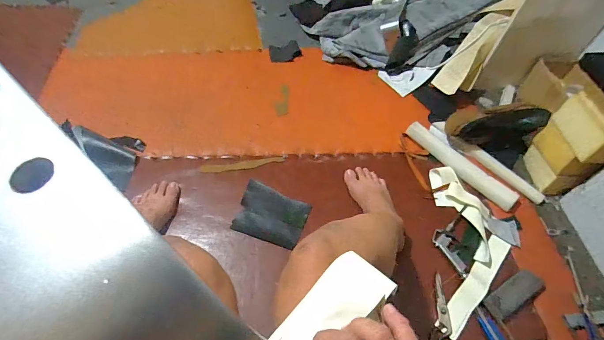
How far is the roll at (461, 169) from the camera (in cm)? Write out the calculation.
Edges: (407, 127), (514, 205)
Physical size: about 36.4 cm
Size in the image = sqrt((514 - 407)^2 + (205 - 127)^2) = 132 px
Focal length: about 330 px
Distance = focal length * physical size / size in the image = 330 * 36.4 / 132 = 91.0 cm
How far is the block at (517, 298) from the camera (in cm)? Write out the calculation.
Edges: (491, 315), (538, 277)
Physical size: about 13.2 cm
Size in the image = sqrt((538 - 491)^2 + (315 - 277)^2) = 60 px
Distance = focal length * physical size / size in the image = 330 * 13.2 / 60 = 72.6 cm
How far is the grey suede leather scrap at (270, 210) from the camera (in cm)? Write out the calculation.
Edges: (240, 202), (303, 228)
Physical size: about 16.7 cm
Size in the image = sqrt((303 - 240)^2 + (228 - 202)^2) = 68 px
Distance = focal length * physical size / size in the image = 330 * 16.7 / 68 = 81.0 cm
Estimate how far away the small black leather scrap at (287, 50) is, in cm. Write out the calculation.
Edges: (269, 57), (300, 49)
Physical size: about 11.4 cm
Size in the image = sqrt((300 - 269)^2 + (57 - 49)^2) = 32 px
Distance = focal length * physical size / size in the image = 330 * 11.4 / 32 = 117.6 cm
